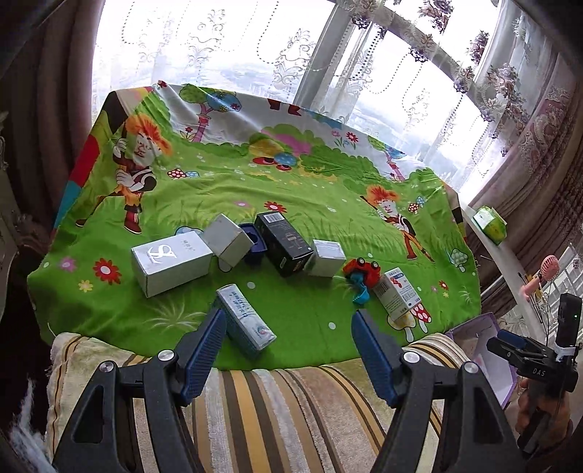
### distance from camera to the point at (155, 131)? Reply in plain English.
33.4cm or so.

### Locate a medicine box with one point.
(396, 295)

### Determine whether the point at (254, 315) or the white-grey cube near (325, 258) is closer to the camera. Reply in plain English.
The nearer one is the point at (254, 315).

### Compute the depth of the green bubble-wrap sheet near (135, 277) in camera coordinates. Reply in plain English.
The camera can't see the green bubble-wrap sheet from here.

